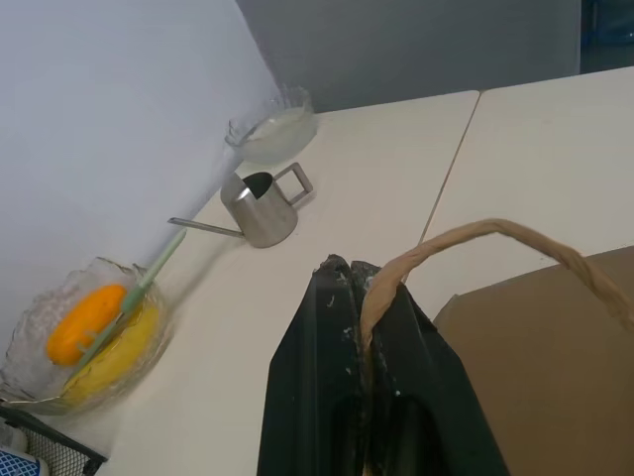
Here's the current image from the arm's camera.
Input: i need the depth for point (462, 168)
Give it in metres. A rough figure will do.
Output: 0.45
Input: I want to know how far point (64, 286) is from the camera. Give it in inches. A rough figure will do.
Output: 20
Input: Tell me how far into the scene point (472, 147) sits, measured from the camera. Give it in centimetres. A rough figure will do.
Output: 47
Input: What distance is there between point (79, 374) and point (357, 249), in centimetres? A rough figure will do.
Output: 31
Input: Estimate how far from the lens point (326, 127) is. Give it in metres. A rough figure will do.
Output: 0.70
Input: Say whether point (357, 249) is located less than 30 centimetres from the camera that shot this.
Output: No.
